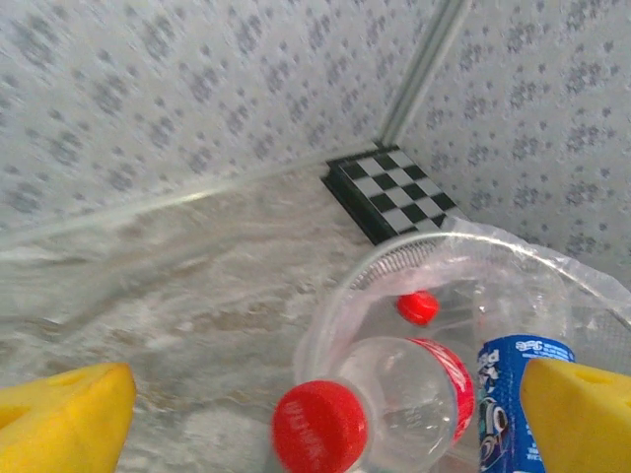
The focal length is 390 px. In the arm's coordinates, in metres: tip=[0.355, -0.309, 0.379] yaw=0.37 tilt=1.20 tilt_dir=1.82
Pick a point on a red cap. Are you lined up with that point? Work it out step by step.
Red cap: at (419, 307)
Where the gripper would land if lowered vertically: (285, 432)
Gap right in the picture ≈ 0.113 m
Gap up in the picture ≈ 0.118 m
Picture right, in the arm's axes = (cos(yaw), sin(yaw)) = (cos(0.37), sin(0.37)) = (0.932, 0.362)
Picture up, in the arm's axes = (-sin(yaw), cos(yaw)) = (-0.362, 0.932)
Move = gap right * picture right + gap up * picture up = 0.113 * (0.932, 0.362) + 0.118 * (-0.362, 0.932) = (0.063, 0.151) m
Target = tip + move = (0.355, -0.309) + (0.063, 0.151) = (0.418, -0.158) m
Length of the move = sqrt(0.063^2 + 0.151^2) = 0.164 m
Lined up (within 0.02 m)? 0.164 >= 0.02, so no
